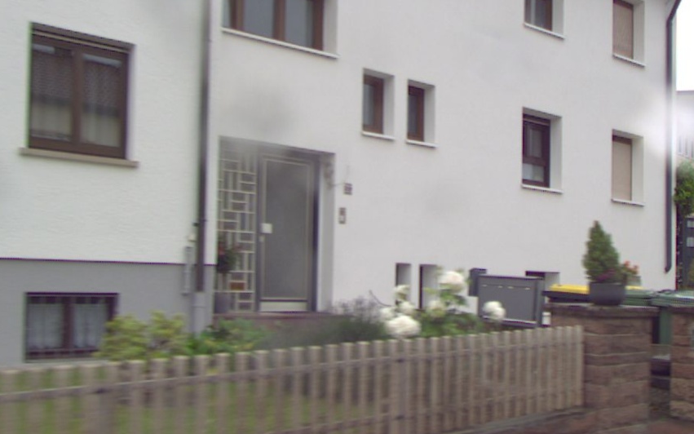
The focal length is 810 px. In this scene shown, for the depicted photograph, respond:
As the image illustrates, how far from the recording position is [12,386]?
19.1 ft

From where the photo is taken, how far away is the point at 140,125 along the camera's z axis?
8.94m

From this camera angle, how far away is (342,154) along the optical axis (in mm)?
11244

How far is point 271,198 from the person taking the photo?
1096cm

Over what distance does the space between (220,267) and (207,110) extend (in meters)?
1.84

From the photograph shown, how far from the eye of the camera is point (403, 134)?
1197 centimetres

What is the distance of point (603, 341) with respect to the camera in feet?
16.8

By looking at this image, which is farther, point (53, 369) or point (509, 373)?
point (53, 369)

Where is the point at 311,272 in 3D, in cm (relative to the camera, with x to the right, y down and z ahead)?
(-48, 74, 1121)

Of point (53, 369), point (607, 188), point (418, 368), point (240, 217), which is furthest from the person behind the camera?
point (607, 188)

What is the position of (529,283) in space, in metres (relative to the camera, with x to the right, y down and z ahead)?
(1.99, 0.70, 8.79)

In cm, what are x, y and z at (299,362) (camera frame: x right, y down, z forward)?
(-35, 105, 601)

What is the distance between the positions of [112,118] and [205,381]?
3.85m

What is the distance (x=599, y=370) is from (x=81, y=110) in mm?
6212

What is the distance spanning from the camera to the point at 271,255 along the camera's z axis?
1088 cm

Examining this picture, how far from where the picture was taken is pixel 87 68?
894 cm

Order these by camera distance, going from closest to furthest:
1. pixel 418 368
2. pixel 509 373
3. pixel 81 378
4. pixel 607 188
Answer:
1. pixel 418 368
2. pixel 509 373
3. pixel 81 378
4. pixel 607 188

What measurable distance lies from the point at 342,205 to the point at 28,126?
4.24 metres

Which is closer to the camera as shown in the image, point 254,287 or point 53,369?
point 53,369

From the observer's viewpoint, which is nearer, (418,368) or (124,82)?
(418,368)

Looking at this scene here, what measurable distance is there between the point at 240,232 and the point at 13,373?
162 inches

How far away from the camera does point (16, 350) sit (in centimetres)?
799

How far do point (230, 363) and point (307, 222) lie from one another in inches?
180
